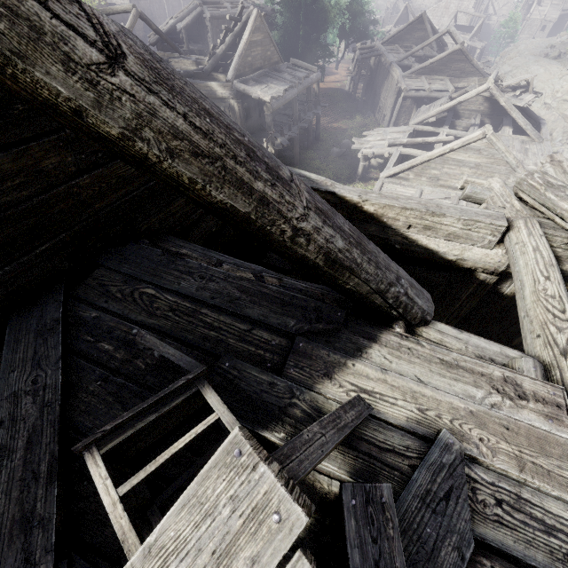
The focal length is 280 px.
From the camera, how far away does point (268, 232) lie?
1575mm

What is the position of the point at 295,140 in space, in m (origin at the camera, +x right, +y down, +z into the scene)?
(0.93, -11.11, 22.02)

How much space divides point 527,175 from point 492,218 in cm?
95

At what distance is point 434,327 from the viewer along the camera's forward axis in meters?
2.61

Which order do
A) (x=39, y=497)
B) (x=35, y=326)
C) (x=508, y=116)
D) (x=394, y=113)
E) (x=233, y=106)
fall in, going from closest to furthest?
1. (x=39, y=497)
2. (x=35, y=326)
3. (x=233, y=106)
4. (x=508, y=116)
5. (x=394, y=113)

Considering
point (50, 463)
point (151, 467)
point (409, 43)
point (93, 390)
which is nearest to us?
point (151, 467)

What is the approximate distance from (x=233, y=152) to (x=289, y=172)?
38 cm

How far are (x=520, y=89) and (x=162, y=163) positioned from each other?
2855 centimetres

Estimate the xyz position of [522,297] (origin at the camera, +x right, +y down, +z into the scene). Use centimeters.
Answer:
(257, 15, 307)

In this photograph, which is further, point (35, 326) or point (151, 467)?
point (35, 326)

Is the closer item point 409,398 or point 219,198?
point 219,198

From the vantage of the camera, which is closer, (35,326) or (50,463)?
(50,463)

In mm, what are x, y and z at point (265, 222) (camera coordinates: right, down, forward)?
(-97, -329, 1514)

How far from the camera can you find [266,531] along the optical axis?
878mm

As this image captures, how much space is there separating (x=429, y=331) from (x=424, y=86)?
33.3m

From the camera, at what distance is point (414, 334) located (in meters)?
2.54

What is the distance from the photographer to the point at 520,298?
3.10m

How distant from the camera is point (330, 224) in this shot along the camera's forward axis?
171 cm

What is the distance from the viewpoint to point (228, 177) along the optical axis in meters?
1.31

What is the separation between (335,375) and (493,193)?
509 centimetres

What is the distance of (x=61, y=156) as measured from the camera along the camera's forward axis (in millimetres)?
2279

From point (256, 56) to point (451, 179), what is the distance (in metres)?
14.7

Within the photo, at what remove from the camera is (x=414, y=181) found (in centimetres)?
1620
